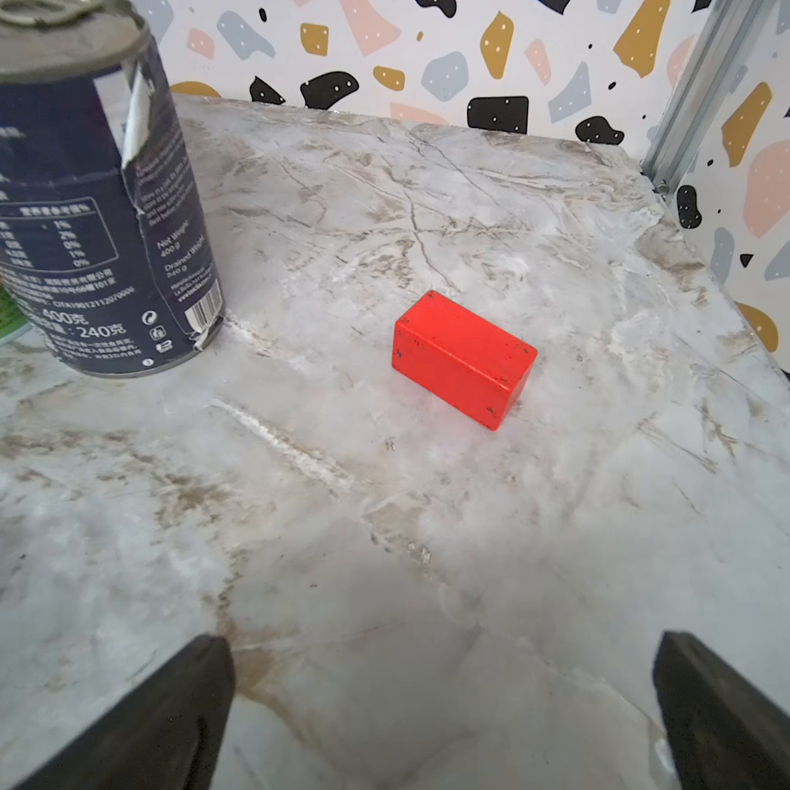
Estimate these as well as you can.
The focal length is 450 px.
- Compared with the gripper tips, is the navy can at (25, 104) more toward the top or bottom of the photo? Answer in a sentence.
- The navy can at (25, 104) is closer to the top edge than the gripper tips.
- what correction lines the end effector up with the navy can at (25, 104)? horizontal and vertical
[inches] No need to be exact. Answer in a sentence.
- The sideways and vertical offset from the gripper's axis to the navy can is 4 inches left and 4 inches up.
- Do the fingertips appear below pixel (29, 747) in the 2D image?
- No.
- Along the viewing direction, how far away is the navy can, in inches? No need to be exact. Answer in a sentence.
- The range from the camera to the navy can is 5 inches.
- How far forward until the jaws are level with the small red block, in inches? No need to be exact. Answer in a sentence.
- The axial distance from the jaws to the small red block is 5 inches.
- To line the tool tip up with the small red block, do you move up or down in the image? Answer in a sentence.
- To face the small red block head-on, the arm should shift in its camera frame up.
